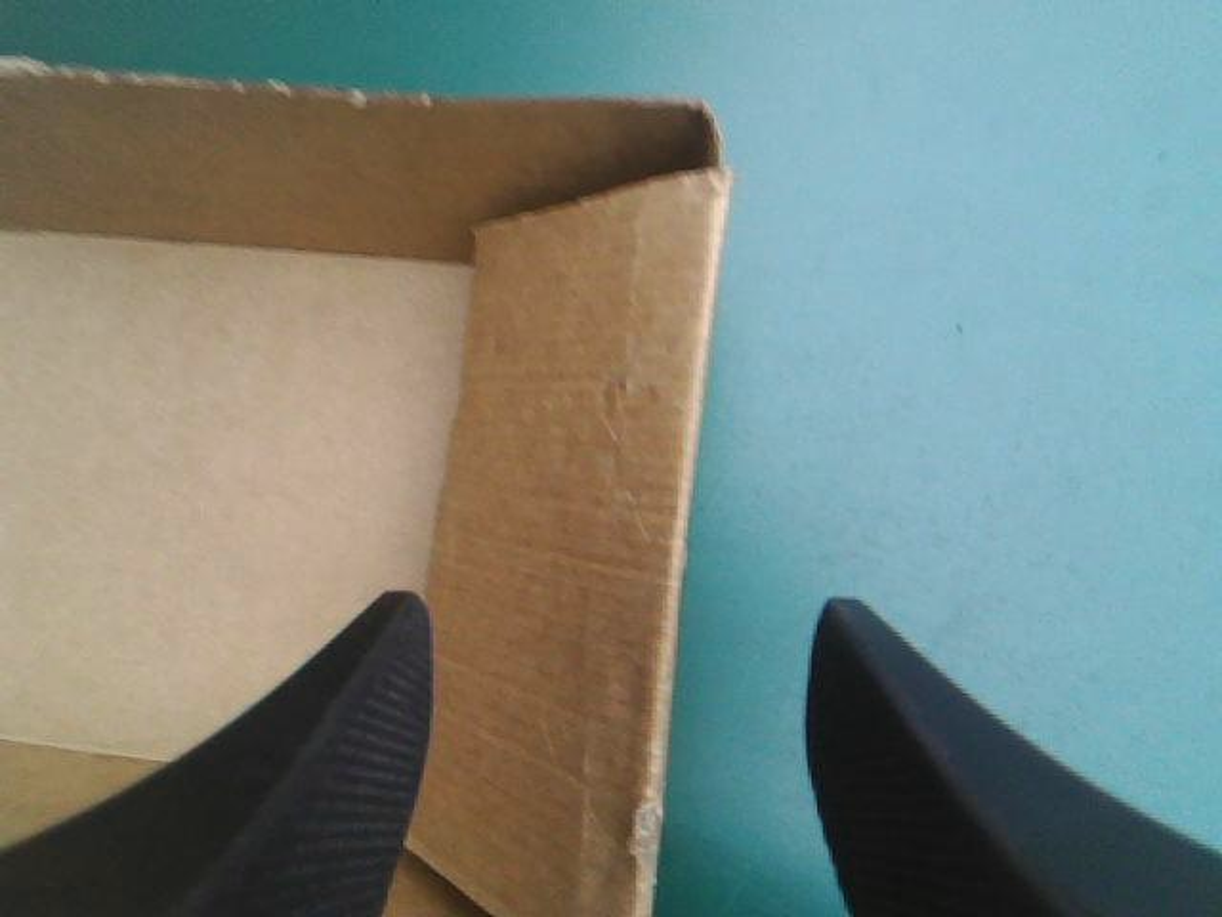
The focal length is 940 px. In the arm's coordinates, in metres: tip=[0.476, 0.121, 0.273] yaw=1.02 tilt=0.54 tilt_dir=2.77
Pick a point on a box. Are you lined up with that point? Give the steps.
Box: at (340, 348)
Where the gripper would land: (670, 608)
Offset right in the image: about -0.111 m
Offset up in the image: about 0.084 m
Image right, in the arm's axes = (cos(yaw), sin(yaw)) = (cos(1.02), sin(1.02)) = (0.523, 0.852)
Image up, in the arm's axes = (-sin(yaw), cos(yaw)) = (-0.852, 0.523)
Move = offset right * image right + offset up * image up = -0.111 * (0.523, 0.852) + 0.084 * (-0.852, 0.523) = (-0.130, -0.051) m
Target = tip + move = (0.476, 0.121) + (-0.130, -0.051) = (0.346, 0.070) m
Distance to move = sqrt((-0.130)^2 + (-0.051)^2) = 0.140 m
Lined up (within 0.02 m)? 0.140 >= 0.02, so no
